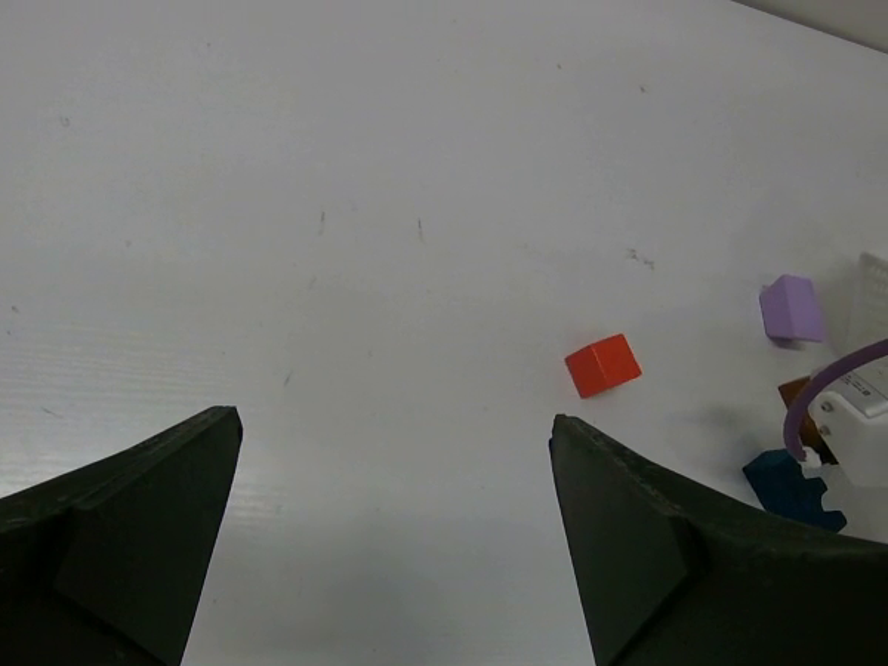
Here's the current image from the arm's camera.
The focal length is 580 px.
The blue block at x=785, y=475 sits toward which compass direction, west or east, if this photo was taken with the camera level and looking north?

East

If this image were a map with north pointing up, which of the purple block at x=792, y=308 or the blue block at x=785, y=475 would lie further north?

The purple block

